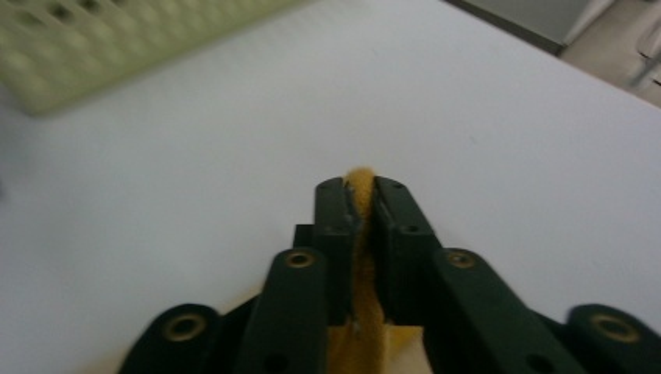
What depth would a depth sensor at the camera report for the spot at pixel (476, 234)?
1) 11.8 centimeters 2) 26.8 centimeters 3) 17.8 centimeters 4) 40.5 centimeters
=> 3)
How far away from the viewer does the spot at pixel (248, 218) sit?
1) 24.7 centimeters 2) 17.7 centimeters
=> 2)
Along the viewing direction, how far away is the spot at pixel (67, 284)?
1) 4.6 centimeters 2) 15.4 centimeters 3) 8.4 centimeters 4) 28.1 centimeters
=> 2)
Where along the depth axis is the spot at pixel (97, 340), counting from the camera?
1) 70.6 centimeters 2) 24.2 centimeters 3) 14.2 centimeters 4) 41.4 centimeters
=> 3)
